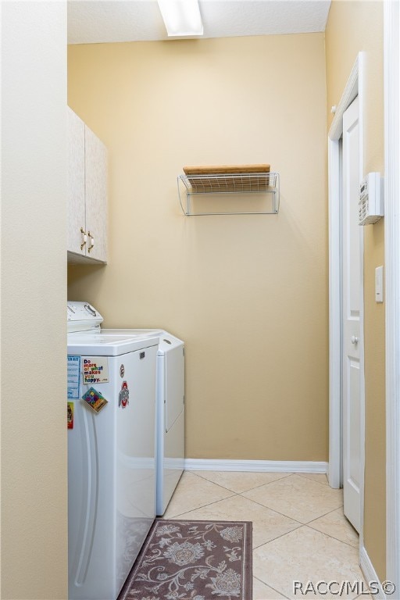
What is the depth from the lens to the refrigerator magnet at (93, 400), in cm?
156.5
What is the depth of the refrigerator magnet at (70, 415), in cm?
159.0
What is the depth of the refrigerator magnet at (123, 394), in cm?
165.7
